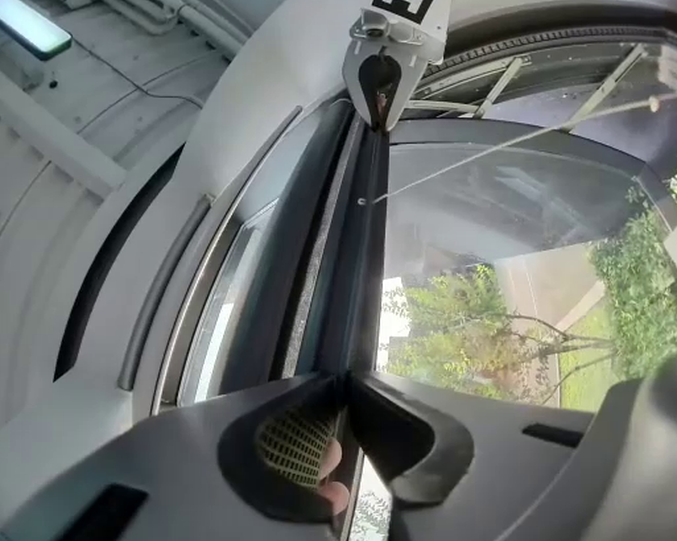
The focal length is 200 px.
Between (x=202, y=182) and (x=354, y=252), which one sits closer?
(x=354, y=252)

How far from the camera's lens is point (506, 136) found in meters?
0.288

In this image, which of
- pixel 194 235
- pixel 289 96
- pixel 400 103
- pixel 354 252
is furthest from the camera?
pixel 194 235

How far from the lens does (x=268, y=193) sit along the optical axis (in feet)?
2.095

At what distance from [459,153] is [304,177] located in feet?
1.182

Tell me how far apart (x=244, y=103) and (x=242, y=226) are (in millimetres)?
520

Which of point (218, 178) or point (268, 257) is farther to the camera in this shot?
point (218, 178)

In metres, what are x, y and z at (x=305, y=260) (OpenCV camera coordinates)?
(-0.024, -0.007, 0.146)

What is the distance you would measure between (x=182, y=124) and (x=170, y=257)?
2.502 feet

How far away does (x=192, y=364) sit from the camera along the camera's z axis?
1.807 feet

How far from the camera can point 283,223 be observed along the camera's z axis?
16.0 centimetres

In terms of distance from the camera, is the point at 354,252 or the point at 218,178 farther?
the point at 218,178

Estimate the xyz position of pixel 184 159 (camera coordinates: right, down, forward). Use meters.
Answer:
(-0.550, -0.397, 0.557)

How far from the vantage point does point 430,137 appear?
1.135ft

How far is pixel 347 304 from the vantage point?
0.127 meters

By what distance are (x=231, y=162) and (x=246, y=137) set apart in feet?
0.404

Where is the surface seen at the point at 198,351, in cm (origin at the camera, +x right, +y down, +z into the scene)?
(-47.5, 27.3, 57.1)

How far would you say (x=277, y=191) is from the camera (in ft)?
2.053

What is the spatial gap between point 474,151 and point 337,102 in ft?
0.986

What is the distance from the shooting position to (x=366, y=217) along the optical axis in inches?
6.02

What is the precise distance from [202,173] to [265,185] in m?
0.275

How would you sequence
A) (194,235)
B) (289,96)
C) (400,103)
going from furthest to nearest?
(194,235), (289,96), (400,103)

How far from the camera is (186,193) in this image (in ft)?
2.146
